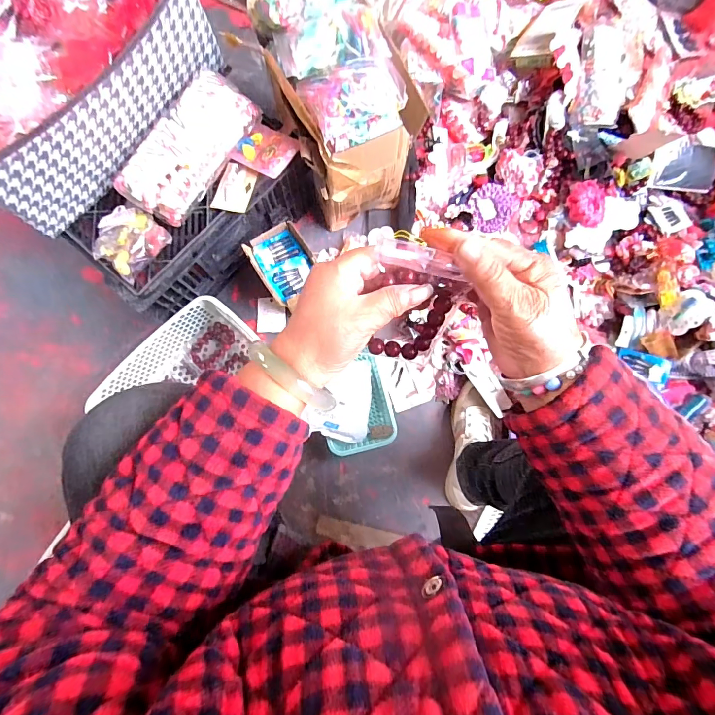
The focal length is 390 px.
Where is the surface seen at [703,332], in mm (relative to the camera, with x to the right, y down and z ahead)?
(640, -47, 713)

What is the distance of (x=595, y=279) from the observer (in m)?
0.808

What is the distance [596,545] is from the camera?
0.270 meters

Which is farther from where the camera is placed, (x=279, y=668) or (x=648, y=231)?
(x=648, y=231)

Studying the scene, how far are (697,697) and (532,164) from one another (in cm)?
84.4

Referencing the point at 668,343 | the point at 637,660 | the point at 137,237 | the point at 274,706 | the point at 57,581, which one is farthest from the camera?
the point at 668,343

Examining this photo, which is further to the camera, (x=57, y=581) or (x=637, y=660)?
(x=57, y=581)

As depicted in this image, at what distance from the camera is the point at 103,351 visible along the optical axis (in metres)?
0.759

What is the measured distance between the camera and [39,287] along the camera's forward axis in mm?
785

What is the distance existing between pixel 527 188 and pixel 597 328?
0.328 m

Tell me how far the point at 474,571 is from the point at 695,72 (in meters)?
1.292

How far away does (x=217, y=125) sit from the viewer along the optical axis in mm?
573

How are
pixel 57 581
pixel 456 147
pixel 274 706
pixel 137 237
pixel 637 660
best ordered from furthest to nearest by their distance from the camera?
pixel 456 147, pixel 137 237, pixel 57 581, pixel 637 660, pixel 274 706

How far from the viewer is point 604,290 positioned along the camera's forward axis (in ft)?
2.621

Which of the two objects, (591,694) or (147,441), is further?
(147,441)

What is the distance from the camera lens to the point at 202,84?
1.858 feet

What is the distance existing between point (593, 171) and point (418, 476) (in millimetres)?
726

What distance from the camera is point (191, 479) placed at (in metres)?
0.248

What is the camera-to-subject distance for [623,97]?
30.95 inches

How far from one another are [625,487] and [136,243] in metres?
0.644

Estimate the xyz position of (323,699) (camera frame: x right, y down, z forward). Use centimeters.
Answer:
(-1.4, 14.2, 16.7)

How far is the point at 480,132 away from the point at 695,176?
1.606ft

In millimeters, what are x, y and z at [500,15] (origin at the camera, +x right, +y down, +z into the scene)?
(306, -736, 807)
